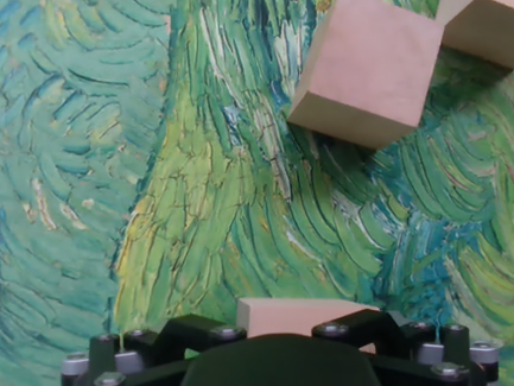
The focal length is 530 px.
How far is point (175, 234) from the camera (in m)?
0.291
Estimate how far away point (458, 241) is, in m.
0.321
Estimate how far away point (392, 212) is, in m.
0.316
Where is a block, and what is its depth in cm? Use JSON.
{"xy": [360, 96], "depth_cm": 26.0}
